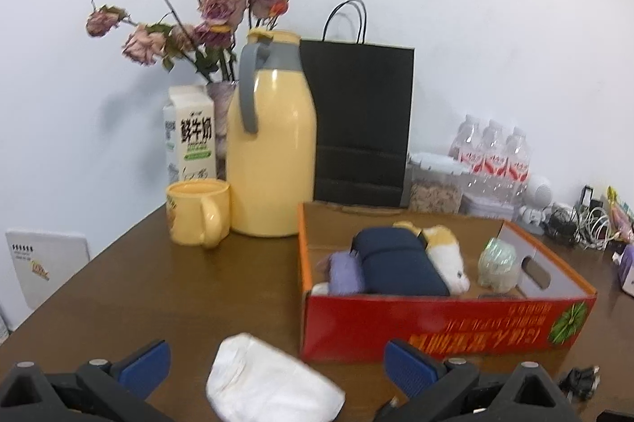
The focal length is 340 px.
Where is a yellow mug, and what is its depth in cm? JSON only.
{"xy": [196, 205], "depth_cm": 44.2}
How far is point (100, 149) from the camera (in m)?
0.748
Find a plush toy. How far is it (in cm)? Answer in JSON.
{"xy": [443, 249], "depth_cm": 37.0}
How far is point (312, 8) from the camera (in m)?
0.547
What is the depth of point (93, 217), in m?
0.839
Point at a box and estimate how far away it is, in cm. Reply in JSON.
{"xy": [189, 110], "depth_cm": 51.3}
